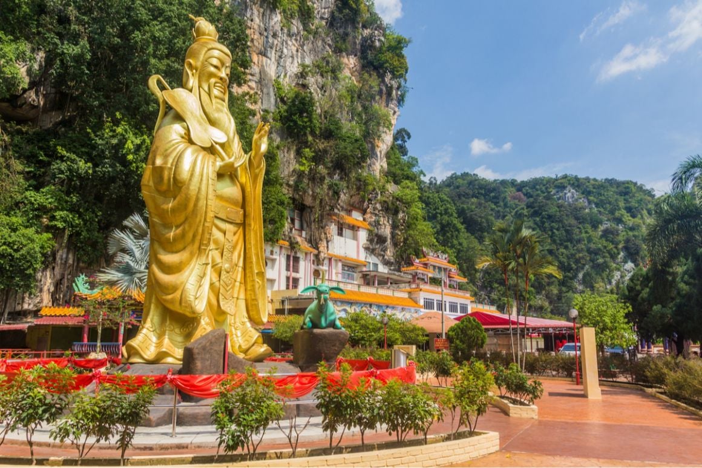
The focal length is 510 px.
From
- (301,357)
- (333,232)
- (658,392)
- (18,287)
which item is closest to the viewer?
(301,357)

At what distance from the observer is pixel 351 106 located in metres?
43.8

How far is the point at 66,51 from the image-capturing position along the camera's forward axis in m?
21.9

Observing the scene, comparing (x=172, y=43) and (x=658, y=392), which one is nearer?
(x=658, y=392)

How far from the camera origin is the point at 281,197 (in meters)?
30.9

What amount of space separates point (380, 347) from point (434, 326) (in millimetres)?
5551

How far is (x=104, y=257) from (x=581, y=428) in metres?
22.6

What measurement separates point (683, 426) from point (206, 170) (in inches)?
395

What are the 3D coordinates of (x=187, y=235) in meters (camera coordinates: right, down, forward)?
(-3.05, 0.03, 9.41)

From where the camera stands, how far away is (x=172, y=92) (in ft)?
33.3

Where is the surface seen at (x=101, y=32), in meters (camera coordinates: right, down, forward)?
(-10.98, -8.87, 22.23)

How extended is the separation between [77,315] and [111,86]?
35.4ft

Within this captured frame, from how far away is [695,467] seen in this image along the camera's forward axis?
19.4ft

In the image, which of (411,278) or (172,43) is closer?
(172,43)

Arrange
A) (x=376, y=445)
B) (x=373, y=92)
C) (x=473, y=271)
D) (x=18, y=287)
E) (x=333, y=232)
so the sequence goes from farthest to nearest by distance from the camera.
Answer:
(x=473, y=271), (x=373, y=92), (x=333, y=232), (x=18, y=287), (x=376, y=445)

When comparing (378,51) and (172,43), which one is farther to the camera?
(378,51)

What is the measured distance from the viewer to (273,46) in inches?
1473

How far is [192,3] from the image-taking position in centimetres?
2442

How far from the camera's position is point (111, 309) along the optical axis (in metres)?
19.3

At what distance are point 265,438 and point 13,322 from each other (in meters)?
19.9

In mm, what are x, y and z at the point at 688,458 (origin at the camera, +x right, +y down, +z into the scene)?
(4366, 2905, 6539)

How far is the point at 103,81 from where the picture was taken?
927 inches

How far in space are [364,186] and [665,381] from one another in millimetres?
30270
